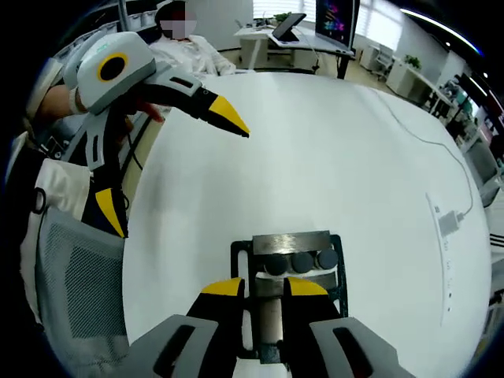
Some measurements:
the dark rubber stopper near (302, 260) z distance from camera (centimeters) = 12.9
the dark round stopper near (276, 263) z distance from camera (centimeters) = 12.7
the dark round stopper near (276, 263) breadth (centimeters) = 1.8
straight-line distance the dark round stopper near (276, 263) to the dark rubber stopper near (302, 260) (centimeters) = 2.2
